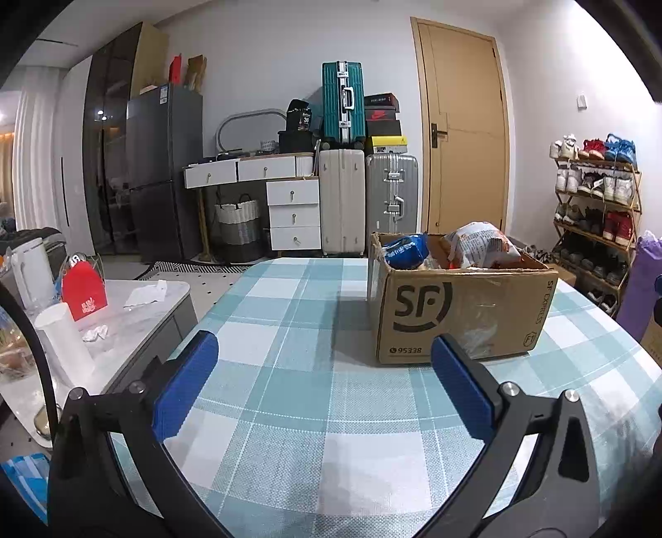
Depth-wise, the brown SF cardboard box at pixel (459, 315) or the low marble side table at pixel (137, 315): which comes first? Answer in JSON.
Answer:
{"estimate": "brown SF cardboard box"}
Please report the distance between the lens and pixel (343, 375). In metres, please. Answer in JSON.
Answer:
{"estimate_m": 0.235}
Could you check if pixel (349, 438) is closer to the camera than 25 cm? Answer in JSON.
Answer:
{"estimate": true}
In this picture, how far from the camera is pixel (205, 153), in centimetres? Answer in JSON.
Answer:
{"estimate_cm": 202.8}
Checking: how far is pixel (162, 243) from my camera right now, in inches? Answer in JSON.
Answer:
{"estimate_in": 70.3}
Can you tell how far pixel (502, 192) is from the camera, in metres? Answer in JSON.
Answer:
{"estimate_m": 2.049}
